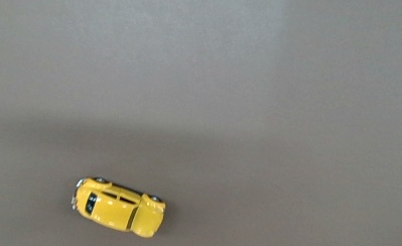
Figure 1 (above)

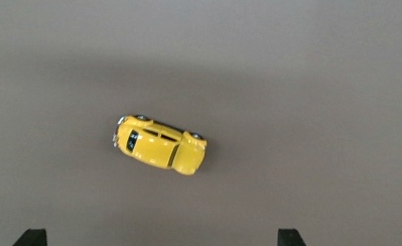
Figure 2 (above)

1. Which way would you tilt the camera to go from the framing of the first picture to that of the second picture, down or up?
down
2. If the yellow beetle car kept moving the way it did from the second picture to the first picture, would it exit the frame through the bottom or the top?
the bottom
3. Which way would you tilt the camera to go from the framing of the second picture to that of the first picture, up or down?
up
